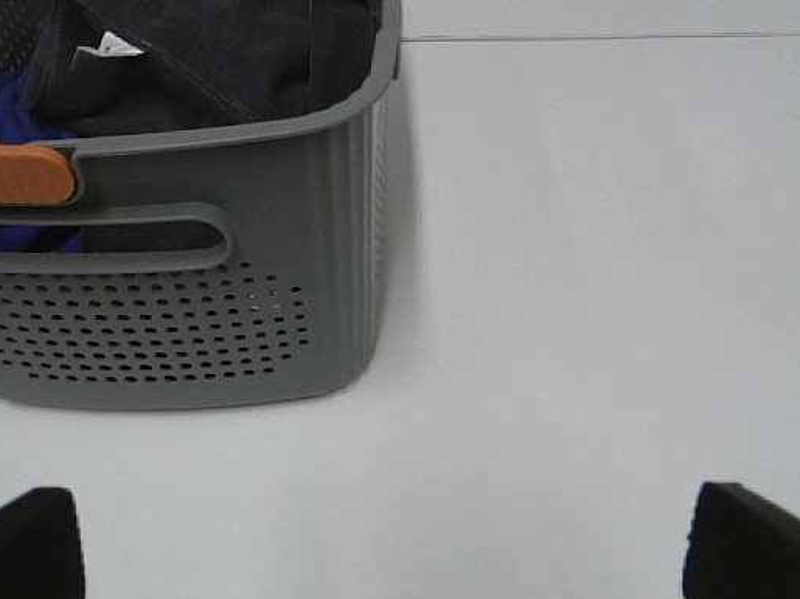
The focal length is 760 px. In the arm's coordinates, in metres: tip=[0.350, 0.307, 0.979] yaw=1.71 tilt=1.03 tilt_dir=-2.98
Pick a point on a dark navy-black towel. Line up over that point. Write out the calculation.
Dark navy-black towel: pixel (226, 53)
Where the gripper would land: below the picture
Error right in the picture ≈ -0.093 m
Error up in the picture ≈ 0.357 m
Picture right, in the arm's axes = (cos(yaw), sin(yaw)) = (cos(1.71), sin(1.71)) = (-0.139, 0.990)
Picture up, in the arm's axes = (-sin(yaw), cos(yaw)) = (-0.990, -0.139)
Move = error right × picture right + error up × picture up = -0.093 × (-0.139, 0.990) + 0.357 × (-0.990, -0.139) = (-0.341, -0.142) m
Goal = tip + move = (0.350, 0.307) + (-0.341, -0.142) = (0.009, 0.165) m
Distance to move = √((-0.341)² + (-0.142)²) = 0.369 m
Lined up before the move (within 0.02 m)? 0.369 ≥ 0.02, so no
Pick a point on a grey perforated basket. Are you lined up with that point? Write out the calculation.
Grey perforated basket: pixel (157, 320)
Where the gripper would land: below the picture
Error right in the picture ≈ -0.111 m
Error up in the picture ≈ 0.184 m
Picture right, in the arm's axes = (cos(yaw), sin(yaw)) = (cos(1.71), sin(1.71)) = (-0.139, 0.990)
Picture up, in the arm's axes = (-sin(yaw), cos(yaw)) = (-0.990, -0.139)
Move = error right × picture right + error up × picture up = -0.111 × (-0.139, 0.990) + 0.184 × (-0.990, -0.139) = (-0.167, -0.135) m
Goal = tip + move = (0.350, 0.307) + (-0.167, -0.135) = (0.183, 0.172) m
Distance to move = √((-0.167)² + (-0.135)²) = 0.215 m
Lined up (within 0.02 m)? 0.215 ≥ 0.02, so no
